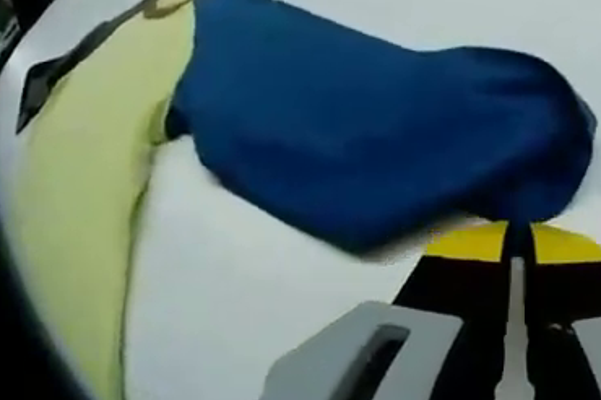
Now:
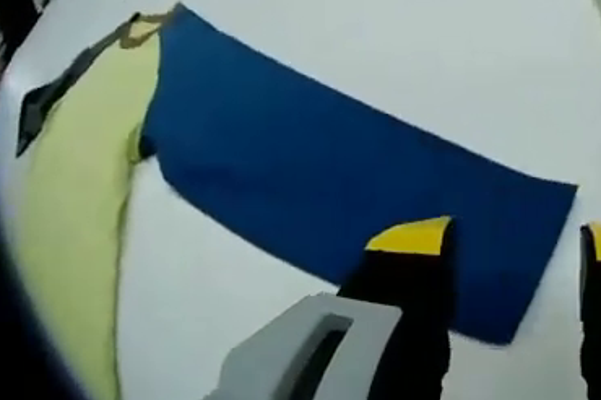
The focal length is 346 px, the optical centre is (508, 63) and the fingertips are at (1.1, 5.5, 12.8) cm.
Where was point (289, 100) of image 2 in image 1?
[348, 65]
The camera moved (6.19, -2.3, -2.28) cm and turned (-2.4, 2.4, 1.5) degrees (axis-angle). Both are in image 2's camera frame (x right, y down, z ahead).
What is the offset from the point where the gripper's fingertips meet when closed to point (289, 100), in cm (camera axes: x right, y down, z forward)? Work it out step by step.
Same point in image 1: (348, 65)
Lens distortion: too large to triangulate
Depth ~ 19.1 cm
Right of the camera ~ -14.2 cm
Down from the camera ~ 2.4 cm
From the fingertips = (right, down, depth) - fingertips = (-14.2, 2.4, 19.1) - (1.1, 5.5, 12.8) = (-15.3, -3.1, 6.3) cm
Between the fingers? no
